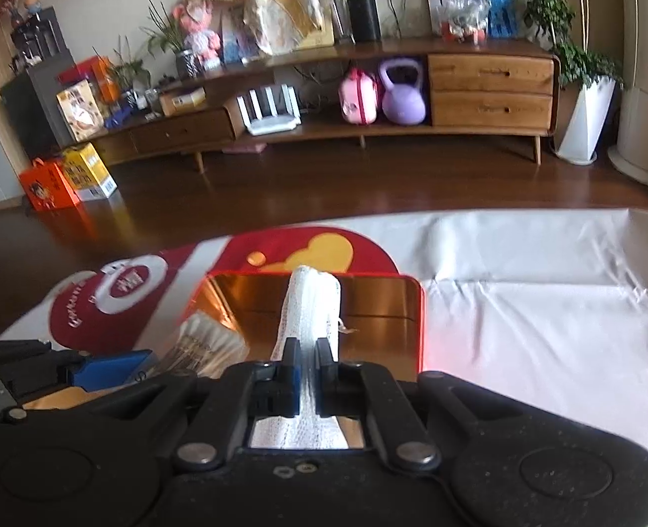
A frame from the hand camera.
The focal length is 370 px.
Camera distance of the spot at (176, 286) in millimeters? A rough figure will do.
About 387 millimeters
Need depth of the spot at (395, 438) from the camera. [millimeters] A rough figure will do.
About 61 millimeters
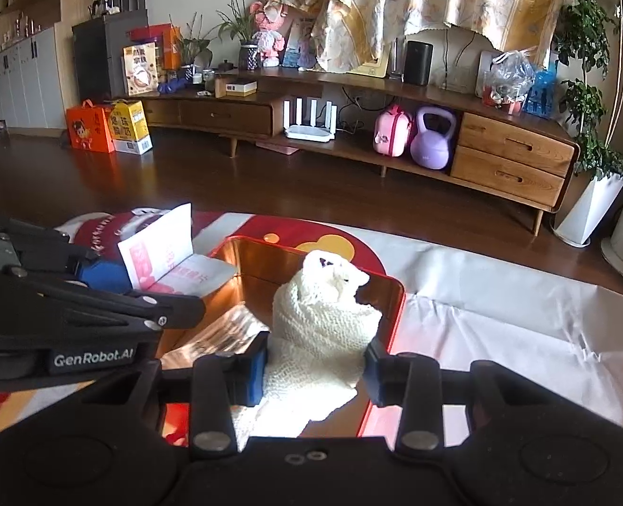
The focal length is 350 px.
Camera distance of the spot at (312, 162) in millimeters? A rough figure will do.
About 1741 millimeters
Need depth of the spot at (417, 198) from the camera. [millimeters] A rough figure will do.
About 1502 millimeters
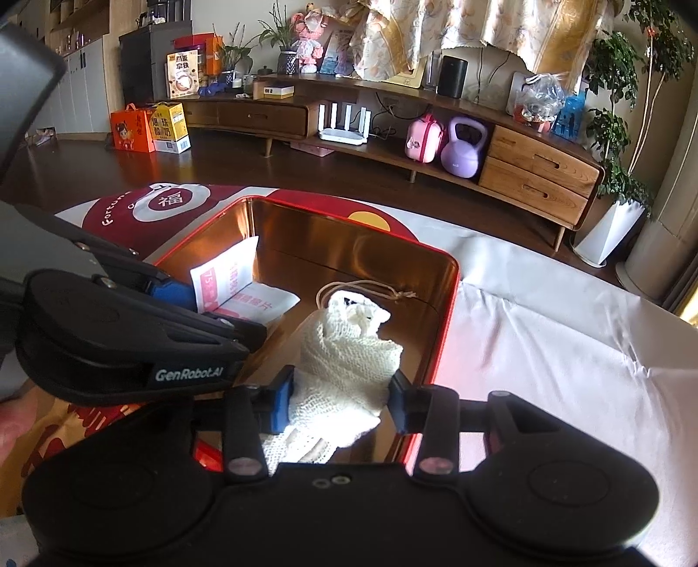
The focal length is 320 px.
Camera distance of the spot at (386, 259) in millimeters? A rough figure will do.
About 240 millimeters
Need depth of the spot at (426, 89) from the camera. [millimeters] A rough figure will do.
About 1288 millimeters
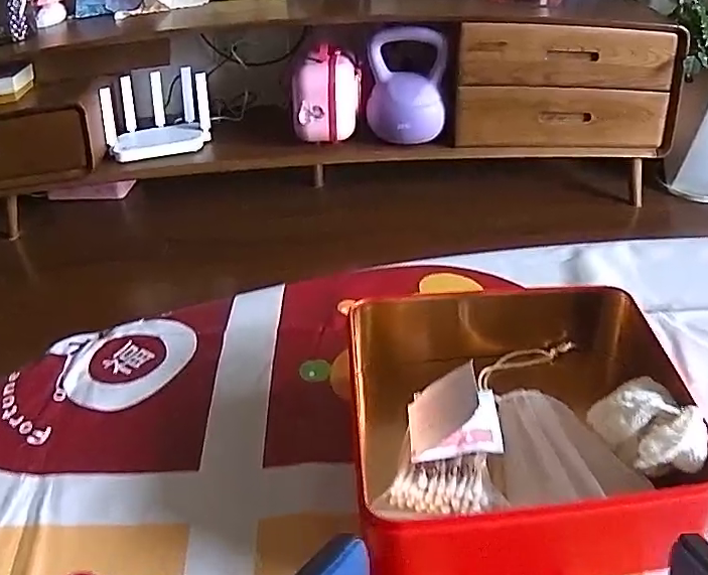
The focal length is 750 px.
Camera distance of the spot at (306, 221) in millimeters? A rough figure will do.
About 1705 millimeters
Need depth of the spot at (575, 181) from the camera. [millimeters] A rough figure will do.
About 1825 millimeters
